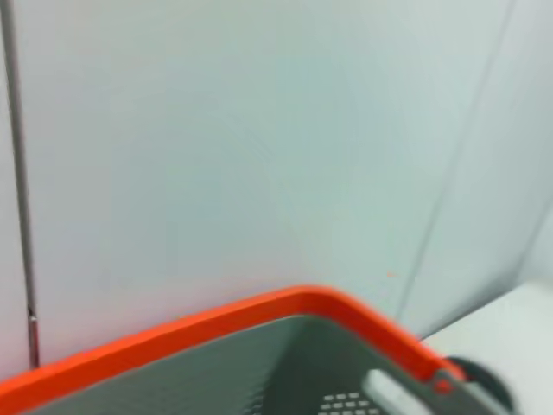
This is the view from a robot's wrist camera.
Operator: I wonder if pixel (x=142, y=156) is further away from the camera than pixel (x=296, y=293). (yes/no)
Robot: no
Operator: I wonder if pixel (x=141, y=25) is further away from the camera than pixel (x=546, y=182). (yes/no)
Robot: no
Operator: I wonder if pixel (x=179, y=123) is further away from the camera than pixel (x=98, y=342). (yes/no)
Robot: no
Operator: camera to pixel (x=130, y=276) distance pls
(Unit: metres)
Robot: 0.335 meters
Operator: Estimate the distance that separates pixel (x=546, y=182) and pixel (x=98, y=342). (Unit: metres)
Robot: 0.675 meters
